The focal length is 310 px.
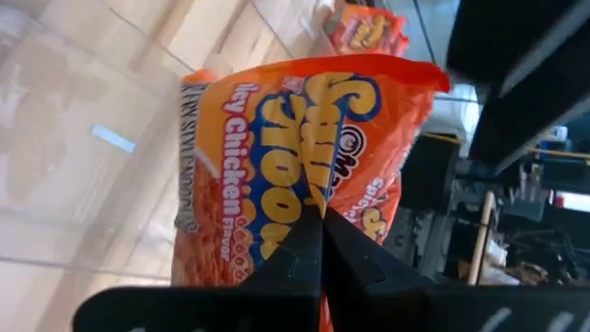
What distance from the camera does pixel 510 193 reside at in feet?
8.938

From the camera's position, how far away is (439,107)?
251.1 cm

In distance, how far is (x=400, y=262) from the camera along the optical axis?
6.7cm

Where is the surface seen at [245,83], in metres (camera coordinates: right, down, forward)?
(-0.021, -0.035, 0.135)

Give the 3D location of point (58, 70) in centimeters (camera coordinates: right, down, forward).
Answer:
(-19.6, -7.9, 25.5)

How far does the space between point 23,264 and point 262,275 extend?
297 millimetres

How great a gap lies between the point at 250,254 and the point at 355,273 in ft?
0.215

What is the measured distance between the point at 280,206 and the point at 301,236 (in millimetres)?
40

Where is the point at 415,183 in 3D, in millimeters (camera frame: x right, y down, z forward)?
(924, 134, 2412)

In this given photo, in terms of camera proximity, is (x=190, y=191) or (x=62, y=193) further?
(x=62, y=193)

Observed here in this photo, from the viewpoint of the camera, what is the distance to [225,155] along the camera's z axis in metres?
0.128

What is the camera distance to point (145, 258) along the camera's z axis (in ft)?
1.102

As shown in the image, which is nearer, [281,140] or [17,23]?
[281,140]

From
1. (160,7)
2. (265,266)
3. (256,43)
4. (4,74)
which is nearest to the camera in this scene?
(265,266)

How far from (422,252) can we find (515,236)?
0.741 m

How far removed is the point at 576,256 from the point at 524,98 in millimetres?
3142

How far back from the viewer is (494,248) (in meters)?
2.341

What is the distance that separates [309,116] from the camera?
11.7 cm

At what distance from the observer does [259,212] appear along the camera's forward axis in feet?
0.401

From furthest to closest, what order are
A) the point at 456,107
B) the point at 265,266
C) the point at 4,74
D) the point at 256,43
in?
1. the point at 456,107
2. the point at 256,43
3. the point at 4,74
4. the point at 265,266

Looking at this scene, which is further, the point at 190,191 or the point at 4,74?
the point at 4,74

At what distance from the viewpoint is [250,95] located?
12.8cm
